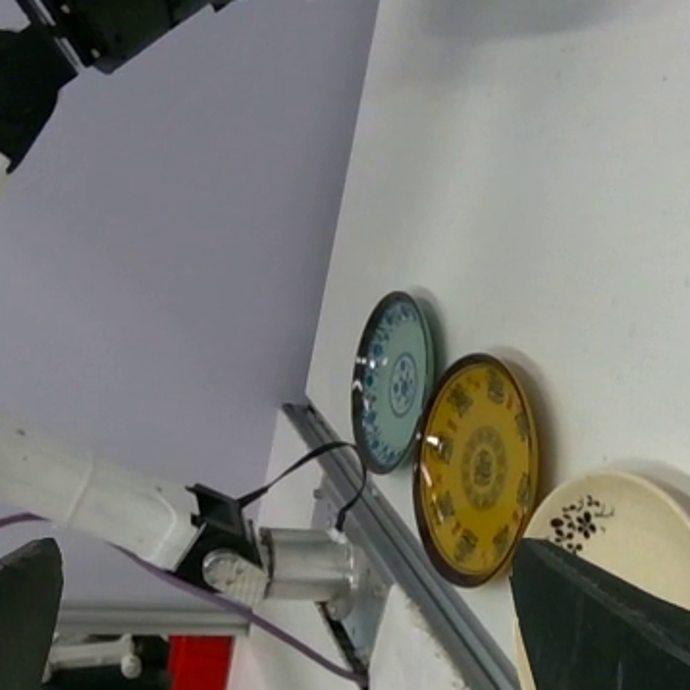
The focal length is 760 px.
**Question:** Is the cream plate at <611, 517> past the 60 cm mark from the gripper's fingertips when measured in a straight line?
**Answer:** no

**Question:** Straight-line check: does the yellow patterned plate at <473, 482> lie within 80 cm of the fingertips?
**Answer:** yes

